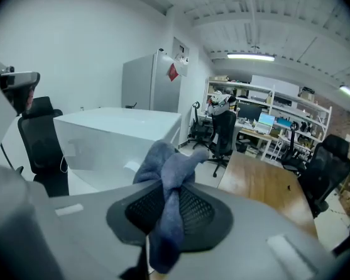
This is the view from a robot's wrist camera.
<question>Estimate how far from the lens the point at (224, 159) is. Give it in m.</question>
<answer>Estimated at 1.777 m.</answer>
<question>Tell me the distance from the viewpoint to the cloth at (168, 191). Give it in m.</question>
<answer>The camera is 0.098 m from the cloth at (168, 191).</answer>
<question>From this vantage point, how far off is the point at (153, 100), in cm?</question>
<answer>The point at (153, 100) sits about 78.8 cm away.</answer>
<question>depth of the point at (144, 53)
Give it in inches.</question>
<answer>Maybe 41.1 in.</answer>
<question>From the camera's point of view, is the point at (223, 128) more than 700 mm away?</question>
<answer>Yes</answer>
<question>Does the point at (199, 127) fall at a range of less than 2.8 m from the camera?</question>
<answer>Yes</answer>
